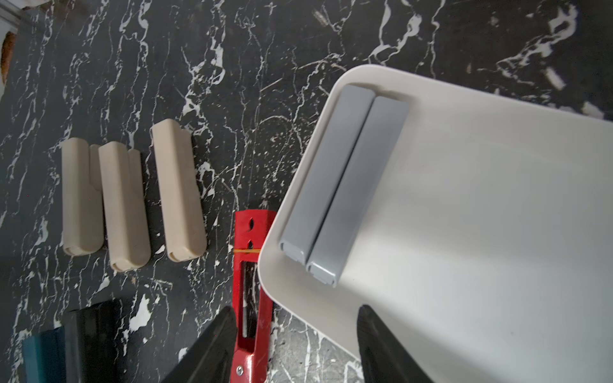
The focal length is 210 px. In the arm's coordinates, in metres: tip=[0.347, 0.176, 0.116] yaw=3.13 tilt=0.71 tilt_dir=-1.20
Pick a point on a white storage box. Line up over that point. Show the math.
White storage box: pixel (480, 215)
Going straight down, the gripper lands at: (328, 283)
Gap right in the picture ≈ 0.112 m
Gap up in the picture ≈ 0.048 m
Picture right, in the arm's axes = (cos(yaw), sin(yaw)) = (cos(3.13), sin(3.13)) = (-1.000, 0.012)
Picture up, in the arm's axes = (-sin(yaw), cos(yaw)) = (-0.012, -1.000)
Move = gap right × picture right + gap up × picture up = 0.112 × (-1.000, 0.012) + 0.048 × (-0.012, -1.000) = (-0.113, -0.047) m
Goal = tip + move = (0.347, 0.176) + (-0.113, -0.047) = (0.234, 0.129) m
Distance to move = √((-0.113)² + (-0.047)²) = 0.122 m
Lined up to begin with (within 0.02 m)? 0.122 ≥ 0.02, so no
